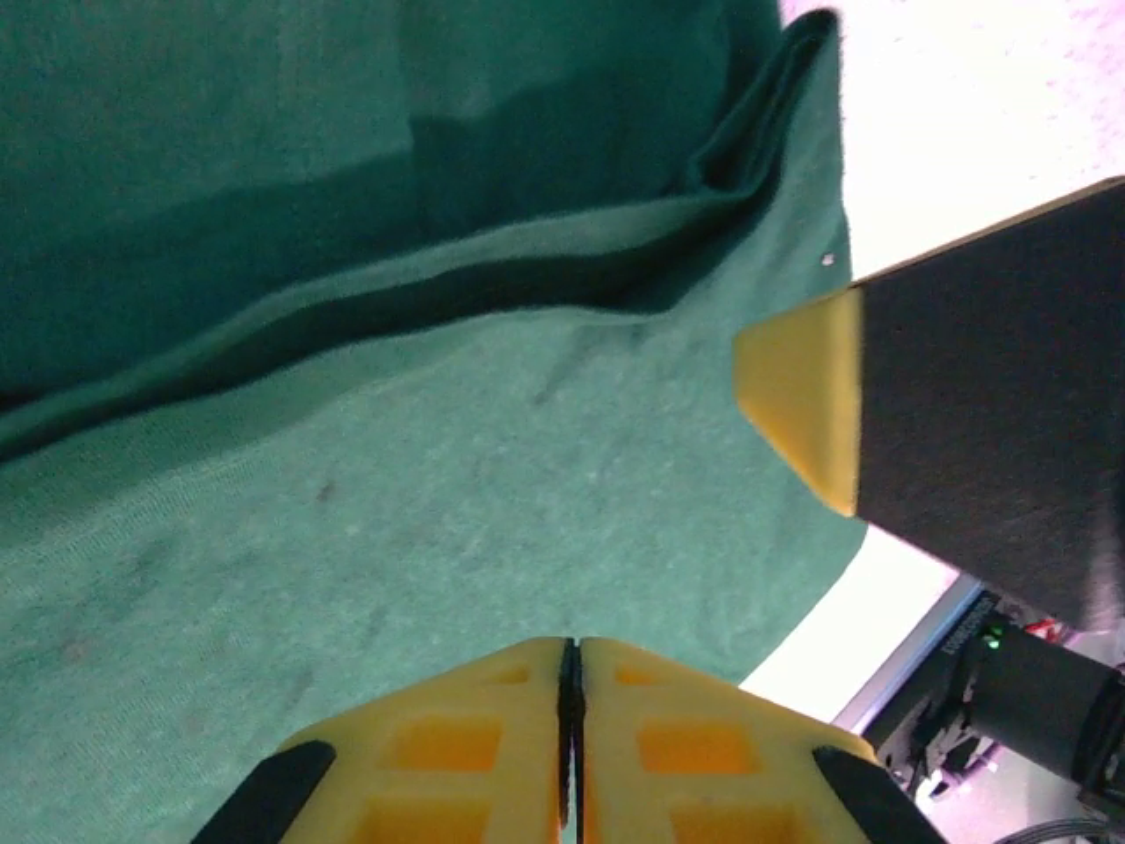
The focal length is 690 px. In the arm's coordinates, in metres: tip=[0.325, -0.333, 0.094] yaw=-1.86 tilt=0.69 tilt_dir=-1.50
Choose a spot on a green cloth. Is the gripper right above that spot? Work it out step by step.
Green cloth: at (442, 458)
Going straight down, the gripper lands at: (361, 506)
Gap right in the image ≈ 0.020 m
Gap up in the image ≈ 0.007 m
Image right, in the arm's axes = (cos(yaw), sin(yaw)) = (cos(-1.86), sin(-1.86)) = (-0.285, -0.958)
Image up, in the arm's axes = (-sin(yaw), cos(yaw)) = (0.958, -0.285)
Move = gap right × image right + gap up × image up = 0.020 × (-0.285, -0.958) + 0.007 × (0.958, -0.285) = (0.001, -0.021) m
New position = tip + move = (0.325, -0.333) + (0.001, -0.021) = (0.326, -0.354) m
Length of the move = √(0.001² + (-0.021)²) = 0.021 m
Lined up (within 0.02 m)? 0.021 ≥ 0.02, so no
